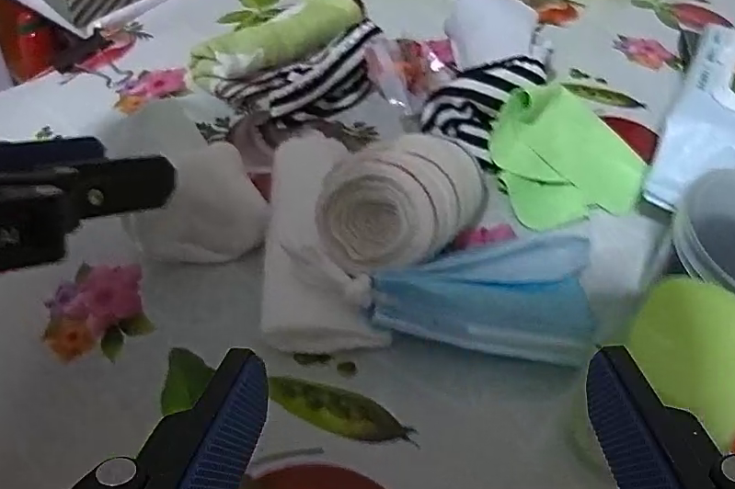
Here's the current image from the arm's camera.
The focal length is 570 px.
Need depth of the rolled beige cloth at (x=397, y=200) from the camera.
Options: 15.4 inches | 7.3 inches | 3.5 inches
7.3 inches
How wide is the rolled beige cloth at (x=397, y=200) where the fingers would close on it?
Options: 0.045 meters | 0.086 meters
0.045 meters
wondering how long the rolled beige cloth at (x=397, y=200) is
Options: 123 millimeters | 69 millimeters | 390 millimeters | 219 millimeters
69 millimeters
